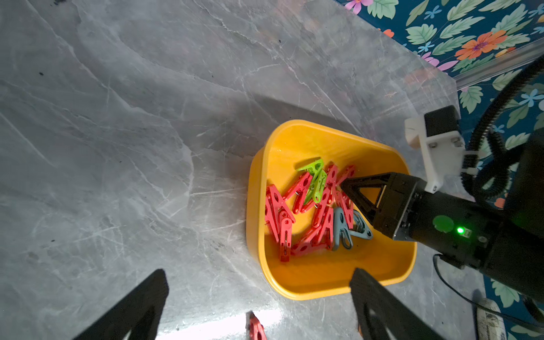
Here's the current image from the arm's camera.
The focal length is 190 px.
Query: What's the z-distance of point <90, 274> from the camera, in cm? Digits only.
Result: 16.2
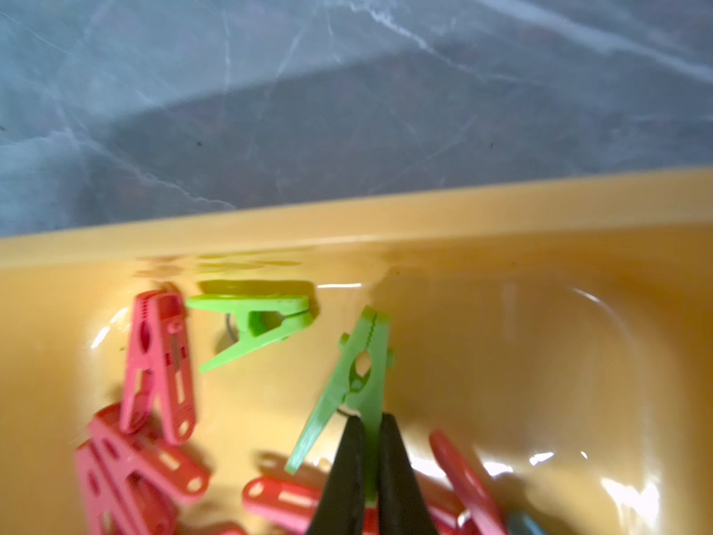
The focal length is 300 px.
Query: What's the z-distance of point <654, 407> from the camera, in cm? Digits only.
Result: 8.9
